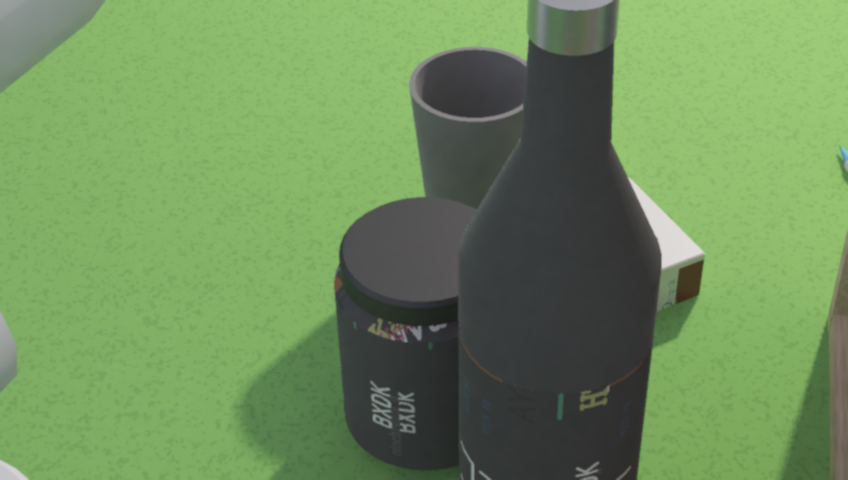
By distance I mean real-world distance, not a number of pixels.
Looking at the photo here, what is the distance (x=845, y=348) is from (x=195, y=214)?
0.374 metres

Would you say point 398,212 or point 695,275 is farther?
point 695,275

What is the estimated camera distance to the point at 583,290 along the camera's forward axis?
20.21 inches

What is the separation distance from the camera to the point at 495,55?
0.783 m

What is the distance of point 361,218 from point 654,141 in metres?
0.288

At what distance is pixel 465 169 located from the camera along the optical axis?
2.489 ft

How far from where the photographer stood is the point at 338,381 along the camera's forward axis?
75.4 centimetres

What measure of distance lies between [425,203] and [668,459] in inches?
6.82

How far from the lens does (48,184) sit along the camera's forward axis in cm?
88.2

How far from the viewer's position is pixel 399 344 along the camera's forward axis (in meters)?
0.646

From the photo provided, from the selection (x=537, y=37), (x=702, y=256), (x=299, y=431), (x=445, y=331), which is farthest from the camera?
(x=702, y=256)

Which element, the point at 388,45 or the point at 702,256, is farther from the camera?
the point at 388,45

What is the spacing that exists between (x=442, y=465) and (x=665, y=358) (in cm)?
14.1

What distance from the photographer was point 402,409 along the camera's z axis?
67.4 centimetres

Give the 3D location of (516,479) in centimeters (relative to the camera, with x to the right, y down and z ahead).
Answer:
(3.7, 9.5, 57.8)

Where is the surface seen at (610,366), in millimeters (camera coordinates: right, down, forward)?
(69, 47, 537)

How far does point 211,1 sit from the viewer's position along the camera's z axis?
103.7cm

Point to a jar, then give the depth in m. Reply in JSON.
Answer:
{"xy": [402, 330], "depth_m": 0.645}
